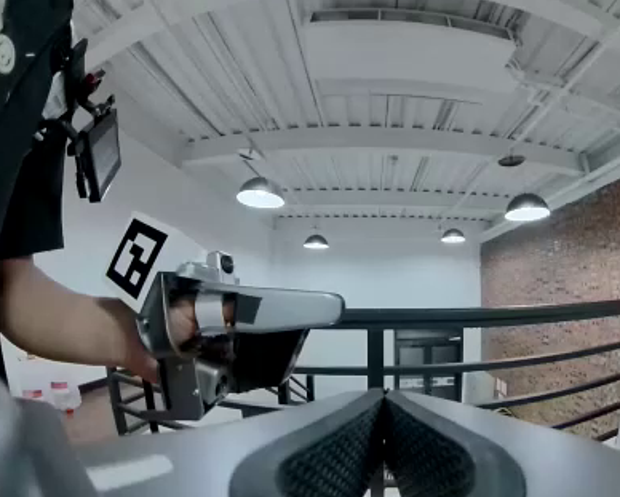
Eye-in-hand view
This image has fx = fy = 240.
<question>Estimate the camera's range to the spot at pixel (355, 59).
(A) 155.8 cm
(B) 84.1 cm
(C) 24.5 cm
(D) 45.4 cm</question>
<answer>A</answer>
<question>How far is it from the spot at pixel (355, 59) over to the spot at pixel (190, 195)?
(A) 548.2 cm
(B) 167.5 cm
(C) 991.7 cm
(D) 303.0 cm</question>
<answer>D</answer>
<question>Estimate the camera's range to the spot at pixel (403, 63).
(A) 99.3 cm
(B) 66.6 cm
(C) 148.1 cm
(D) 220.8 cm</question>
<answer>C</answer>
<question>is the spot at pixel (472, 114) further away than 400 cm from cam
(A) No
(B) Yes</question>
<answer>A</answer>
